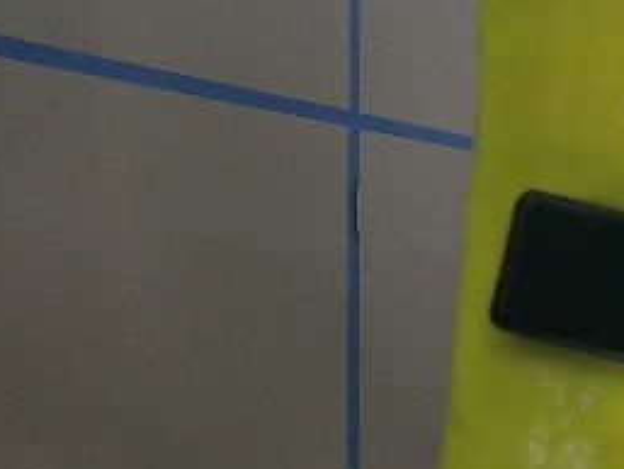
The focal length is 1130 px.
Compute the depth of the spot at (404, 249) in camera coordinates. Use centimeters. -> About 72.0 cm from the camera.
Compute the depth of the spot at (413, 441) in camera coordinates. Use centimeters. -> About 71.9 cm from the camera.
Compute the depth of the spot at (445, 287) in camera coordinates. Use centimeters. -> About 75.0 cm from the camera.
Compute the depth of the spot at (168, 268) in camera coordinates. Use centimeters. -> About 58.3 cm from the camera.
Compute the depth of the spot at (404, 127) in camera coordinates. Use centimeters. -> About 72.7 cm from the camera.
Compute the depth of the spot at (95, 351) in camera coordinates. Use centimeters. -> About 55.0 cm from the camera.
